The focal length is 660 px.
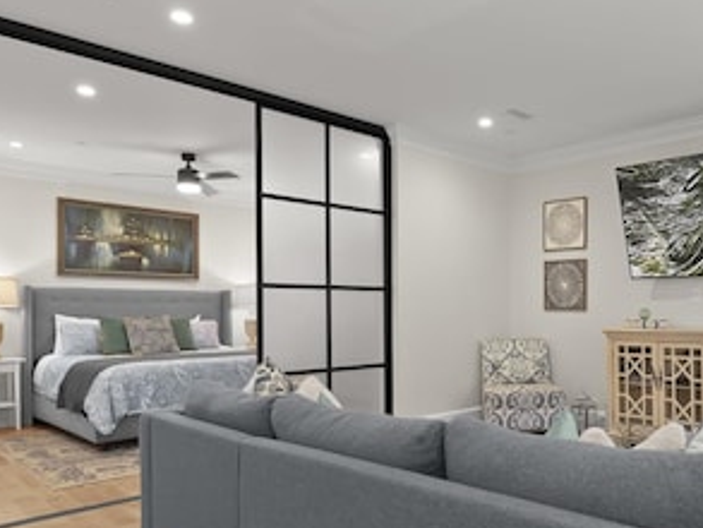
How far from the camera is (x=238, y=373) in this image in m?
6.40

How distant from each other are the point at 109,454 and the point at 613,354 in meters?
4.00

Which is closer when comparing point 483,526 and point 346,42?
point 483,526

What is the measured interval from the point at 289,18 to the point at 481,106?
1776mm

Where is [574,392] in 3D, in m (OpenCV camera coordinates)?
(1.99, 1.14, 5.57)

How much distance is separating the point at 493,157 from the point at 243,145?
2.19 m

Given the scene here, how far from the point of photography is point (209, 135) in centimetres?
584

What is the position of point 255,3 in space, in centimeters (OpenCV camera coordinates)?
(-42, -124, 345)

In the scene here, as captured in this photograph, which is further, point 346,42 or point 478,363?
point 478,363

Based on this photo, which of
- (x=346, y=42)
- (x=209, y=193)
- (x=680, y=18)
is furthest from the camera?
(x=209, y=193)

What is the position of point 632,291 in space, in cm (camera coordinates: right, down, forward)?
(233, 22, 517)

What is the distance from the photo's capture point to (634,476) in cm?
133

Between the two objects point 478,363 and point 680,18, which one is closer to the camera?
point 680,18

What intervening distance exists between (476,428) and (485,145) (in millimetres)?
4464

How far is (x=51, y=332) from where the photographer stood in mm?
7354

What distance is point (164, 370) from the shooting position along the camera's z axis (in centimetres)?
600

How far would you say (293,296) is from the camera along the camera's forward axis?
16.8 ft

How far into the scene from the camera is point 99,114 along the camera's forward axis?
5401 mm

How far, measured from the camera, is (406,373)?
540cm

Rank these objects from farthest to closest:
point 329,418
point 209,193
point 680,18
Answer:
point 209,193
point 680,18
point 329,418

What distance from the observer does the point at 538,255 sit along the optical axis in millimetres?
6017

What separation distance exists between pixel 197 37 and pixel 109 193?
4.44 meters

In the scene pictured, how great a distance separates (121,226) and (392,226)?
3.73 meters
